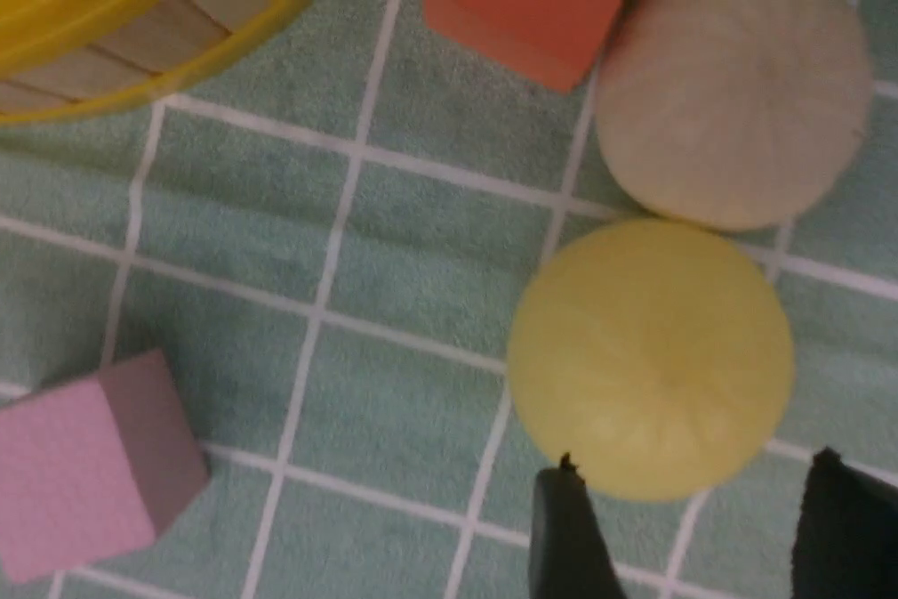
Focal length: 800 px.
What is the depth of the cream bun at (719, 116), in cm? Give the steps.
Real span ≈ 4.9 cm
Opposite edges: (594, 116), (868, 116)
Apparent span = 868 − 594 = 274 px
Depth = focal length × real span ÷ apparent span = 800 × 4.9 ÷ 274 = 14.3 cm
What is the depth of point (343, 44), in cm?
18.3
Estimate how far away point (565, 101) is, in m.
0.178
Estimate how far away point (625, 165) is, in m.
0.154
